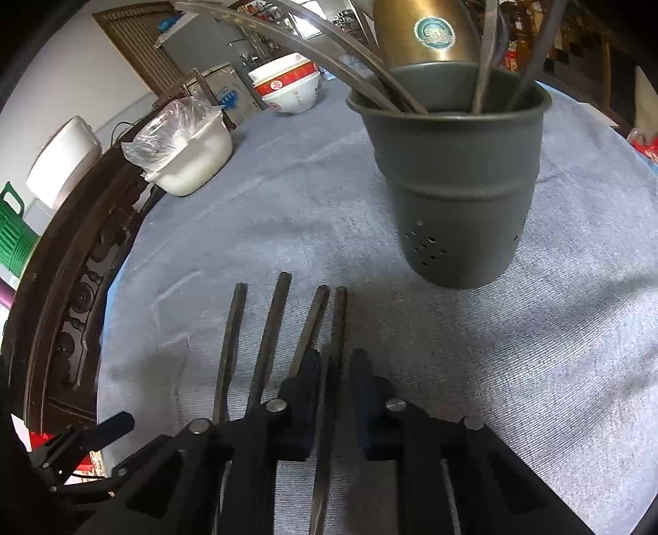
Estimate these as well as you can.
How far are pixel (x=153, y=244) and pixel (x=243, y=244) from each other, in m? 0.25 metres
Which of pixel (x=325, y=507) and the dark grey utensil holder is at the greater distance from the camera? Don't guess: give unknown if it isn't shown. pixel (x=325, y=507)
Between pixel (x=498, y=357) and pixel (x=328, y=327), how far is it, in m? 0.10 metres
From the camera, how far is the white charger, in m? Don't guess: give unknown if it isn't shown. unknown
